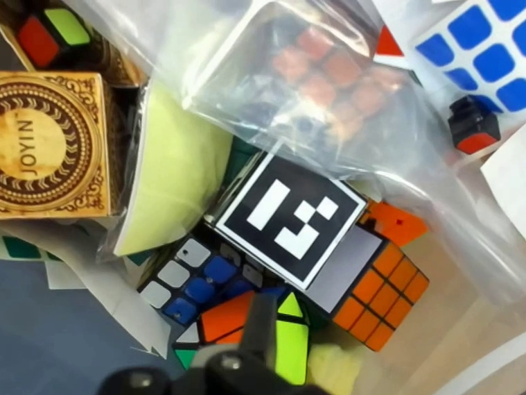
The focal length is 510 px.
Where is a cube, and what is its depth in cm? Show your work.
Location: (366, 290)
Opposite edges: (339, 326), (398, 246)
Apparent size = √((398 − 339)² + (326 − 246)²) = 99 px
Actual size ≈ 5.6 cm
Distance from the camera = focal length × actual size / apparent size = 510 × 5.6 / 99 = 28.8 cm
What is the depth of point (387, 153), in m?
0.242
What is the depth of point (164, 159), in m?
0.232
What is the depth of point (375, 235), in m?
0.289
